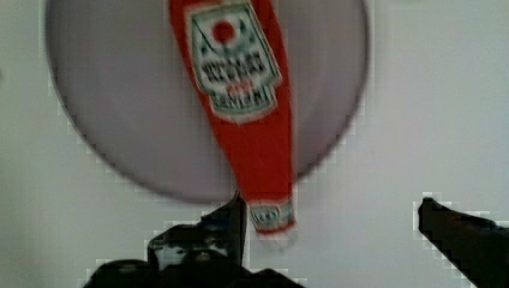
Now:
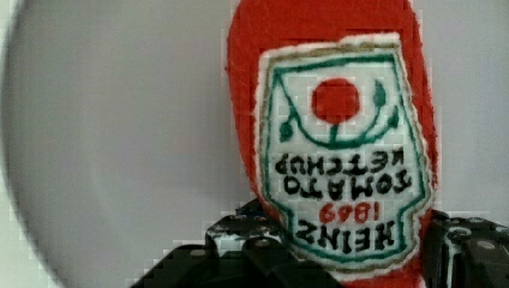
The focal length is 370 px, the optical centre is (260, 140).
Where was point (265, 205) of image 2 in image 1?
moved
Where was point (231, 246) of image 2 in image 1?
moved
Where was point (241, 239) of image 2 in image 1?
on the gripper
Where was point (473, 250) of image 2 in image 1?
on the gripper
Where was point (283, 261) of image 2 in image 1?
on the gripper
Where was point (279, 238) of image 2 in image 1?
on the gripper
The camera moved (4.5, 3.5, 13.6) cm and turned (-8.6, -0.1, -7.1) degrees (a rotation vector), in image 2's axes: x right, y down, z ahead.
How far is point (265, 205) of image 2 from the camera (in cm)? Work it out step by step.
In image 1: it moved, so can't triangulate
Estimated depth: about 13.0 cm
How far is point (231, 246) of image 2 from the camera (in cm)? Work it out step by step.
In image 1: it moved, so can't triangulate
Estimated depth: about 11.4 cm
